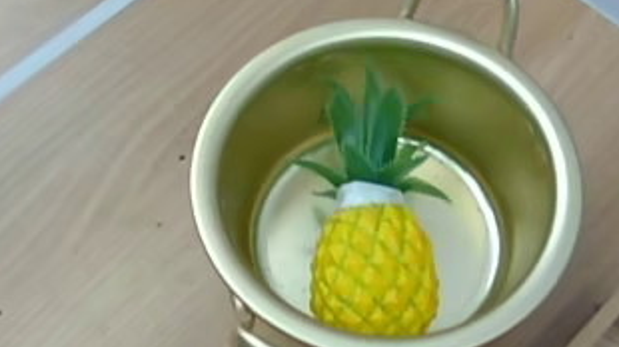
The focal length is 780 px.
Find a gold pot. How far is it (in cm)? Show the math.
Location: (490, 132)
Edge pixels: (206, 248), (557, 115)
Apparent span = sqrt((557 - 206)^2 + (248 - 115)^2) = 375 px
Real span: about 16.3 cm
Depth = focal length * real span / apparent span = 780 * 16.3 / 375 = 33.9 cm
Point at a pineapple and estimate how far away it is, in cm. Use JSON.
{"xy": [376, 284], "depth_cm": 32.5}
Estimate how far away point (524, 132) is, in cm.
35.5
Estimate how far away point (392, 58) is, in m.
0.365
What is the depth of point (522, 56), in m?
0.439
